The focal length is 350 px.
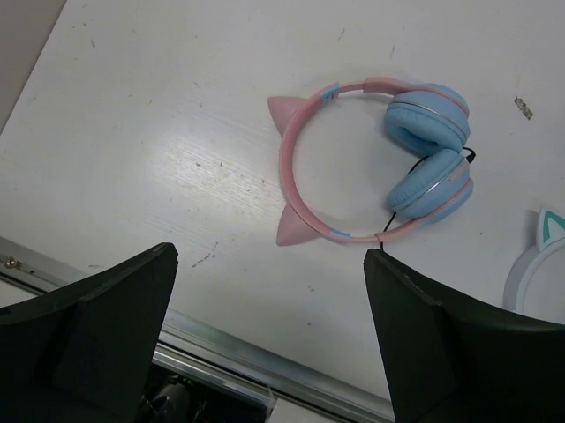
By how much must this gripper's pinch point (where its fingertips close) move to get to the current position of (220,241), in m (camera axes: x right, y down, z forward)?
(-0.064, 0.014, 0.243)

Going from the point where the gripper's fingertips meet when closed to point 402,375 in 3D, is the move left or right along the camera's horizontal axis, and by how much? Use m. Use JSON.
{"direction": "right", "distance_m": 0.041}

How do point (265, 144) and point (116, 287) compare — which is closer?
point (116, 287)

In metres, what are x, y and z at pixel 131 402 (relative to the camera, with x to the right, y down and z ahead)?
(-0.047, 0.058, 0.106)

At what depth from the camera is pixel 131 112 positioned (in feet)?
1.287

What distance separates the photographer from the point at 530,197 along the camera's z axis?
0.412 metres

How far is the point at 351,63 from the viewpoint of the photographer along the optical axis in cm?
40.8

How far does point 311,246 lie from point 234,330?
129 millimetres

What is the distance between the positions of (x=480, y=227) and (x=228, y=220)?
0.972 feet

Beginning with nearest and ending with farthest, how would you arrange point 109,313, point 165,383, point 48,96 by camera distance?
point 109,313 → point 165,383 → point 48,96

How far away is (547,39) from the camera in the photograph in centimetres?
42.1

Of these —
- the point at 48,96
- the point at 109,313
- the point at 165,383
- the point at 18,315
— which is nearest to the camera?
the point at 18,315

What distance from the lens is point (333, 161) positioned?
15.83 inches

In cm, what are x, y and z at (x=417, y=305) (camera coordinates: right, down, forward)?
(3.5, 2.4, 9.0)

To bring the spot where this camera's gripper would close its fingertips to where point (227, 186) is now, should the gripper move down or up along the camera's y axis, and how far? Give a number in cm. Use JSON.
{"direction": "up", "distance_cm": 4.9}

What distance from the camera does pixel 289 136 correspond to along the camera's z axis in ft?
1.260

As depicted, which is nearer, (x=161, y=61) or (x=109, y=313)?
(x=109, y=313)

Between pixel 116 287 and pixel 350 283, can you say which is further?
pixel 350 283

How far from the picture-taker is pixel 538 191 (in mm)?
413

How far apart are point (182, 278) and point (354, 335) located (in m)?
0.206

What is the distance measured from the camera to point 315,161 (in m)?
0.401

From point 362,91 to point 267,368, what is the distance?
0.340m

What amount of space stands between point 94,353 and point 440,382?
3.27 inches

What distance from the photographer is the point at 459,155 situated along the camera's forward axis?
34.5 centimetres

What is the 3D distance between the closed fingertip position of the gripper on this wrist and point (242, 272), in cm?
25.1

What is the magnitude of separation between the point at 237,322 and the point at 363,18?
1.263ft

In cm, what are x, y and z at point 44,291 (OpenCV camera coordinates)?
(-26.7, 8.6, 38.4)
